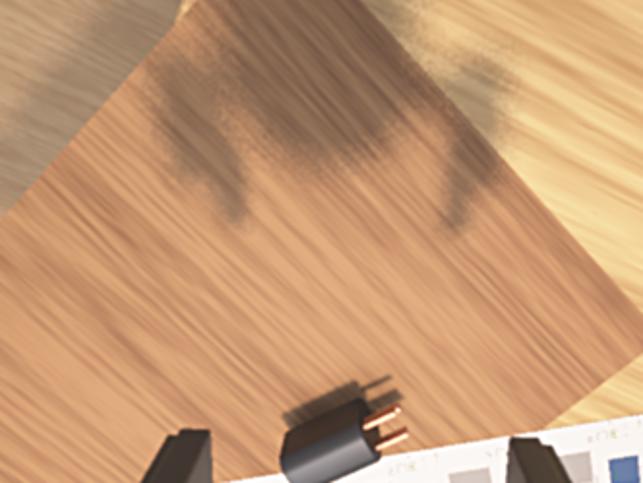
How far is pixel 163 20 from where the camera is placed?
1032 millimetres

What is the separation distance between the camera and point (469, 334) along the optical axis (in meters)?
0.281

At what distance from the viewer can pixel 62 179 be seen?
0.905 feet

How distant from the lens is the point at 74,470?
32.4 cm

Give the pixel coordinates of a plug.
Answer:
(336, 445)

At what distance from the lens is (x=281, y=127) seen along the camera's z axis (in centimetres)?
25.9

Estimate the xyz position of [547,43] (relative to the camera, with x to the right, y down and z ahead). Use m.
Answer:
(0.097, -0.084, 0.239)

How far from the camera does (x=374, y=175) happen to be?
262 millimetres

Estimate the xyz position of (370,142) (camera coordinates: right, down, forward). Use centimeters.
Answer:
(2.3, -4.4, 25.8)

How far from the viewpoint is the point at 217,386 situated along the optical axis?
0.989 feet

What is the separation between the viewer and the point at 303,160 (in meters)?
0.263
